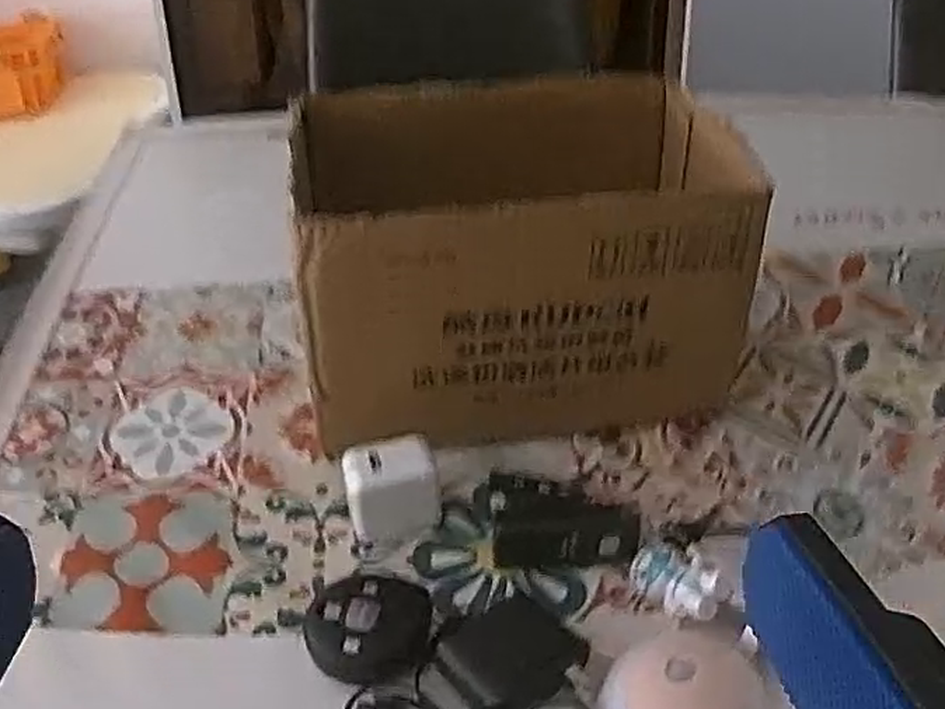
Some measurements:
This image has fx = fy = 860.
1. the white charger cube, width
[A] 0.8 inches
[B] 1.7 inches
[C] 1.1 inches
B
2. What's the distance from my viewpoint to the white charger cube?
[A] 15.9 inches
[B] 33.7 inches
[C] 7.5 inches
A
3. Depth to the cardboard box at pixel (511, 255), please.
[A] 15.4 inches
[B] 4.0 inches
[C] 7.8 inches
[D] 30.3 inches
A
